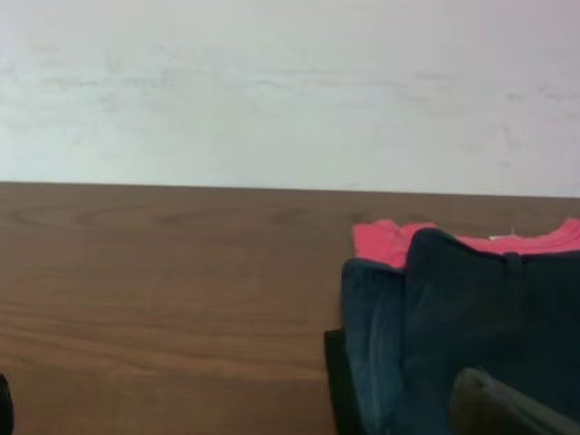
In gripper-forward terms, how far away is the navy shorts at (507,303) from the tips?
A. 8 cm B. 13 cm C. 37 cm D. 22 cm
D. 22 cm
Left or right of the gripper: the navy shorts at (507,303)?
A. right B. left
A. right
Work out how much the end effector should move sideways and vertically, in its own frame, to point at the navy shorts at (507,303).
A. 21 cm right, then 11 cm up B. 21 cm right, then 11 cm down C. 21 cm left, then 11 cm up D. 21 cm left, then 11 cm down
B. 21 cm right, then 11 cm down
